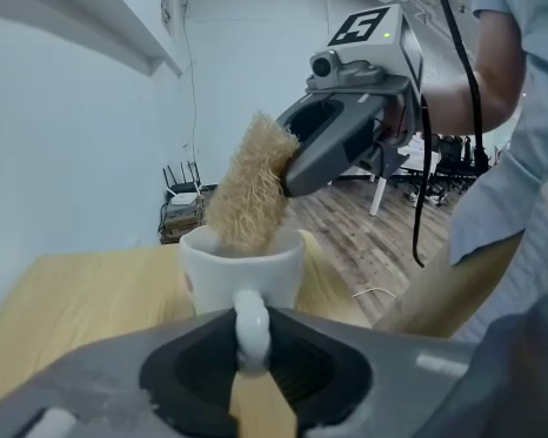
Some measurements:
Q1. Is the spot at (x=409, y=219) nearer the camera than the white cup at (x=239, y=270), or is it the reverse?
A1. the white cup at (x=239, y=270)

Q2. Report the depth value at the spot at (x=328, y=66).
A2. approximately 12.4 centimeters

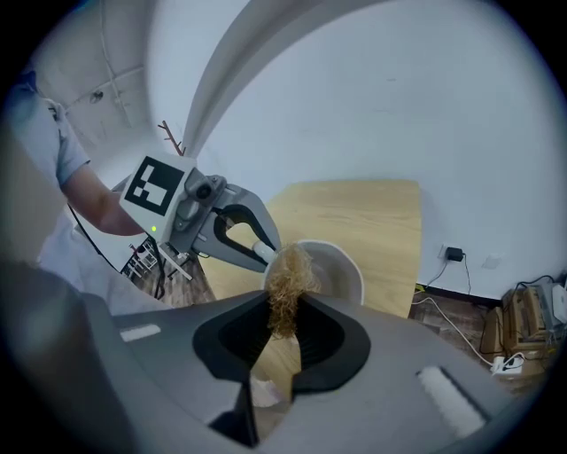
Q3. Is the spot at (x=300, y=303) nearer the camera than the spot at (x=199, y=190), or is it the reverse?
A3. the spot at (x=300, y=303)

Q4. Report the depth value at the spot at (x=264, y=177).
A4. approximately 89.0 centimeters

